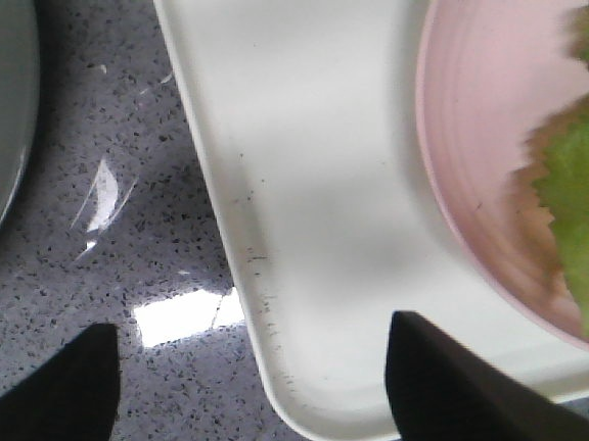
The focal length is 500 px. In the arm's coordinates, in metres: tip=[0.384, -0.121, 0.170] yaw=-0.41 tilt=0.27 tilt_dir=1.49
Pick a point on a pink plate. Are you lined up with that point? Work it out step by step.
Pink plate: pixel (501, 84)
Where the gripper would land: (265, 268)
Error right in the picture ≈ 0.092 m
Error up in the picture ≈ 0.077 m
Picture right, in the arm's axes = (cos(yaw), sin(yaw)) = (cos(-0.41), sin(-0.41)) = (0.917, -0.399)
Picture up, in the arm's axes = (-sin(yaw), cos(yaw)) = (0.399, 0.917)
Move = error right · picture right + error up · picture up = 0.092 · (0.917, -0.399) + 0.077 · (0.399, 0.917) = (0.115, 0.034) m
New position = tip + move = (0.384, -0.121) + (0.115, 0.034) = (0.499, -0.087) m
Length of the move = √(0.115² + 0.034²) = 0.120 m
Lined up (within 0.02 m)? 0.120 ≥ 0.02, so no
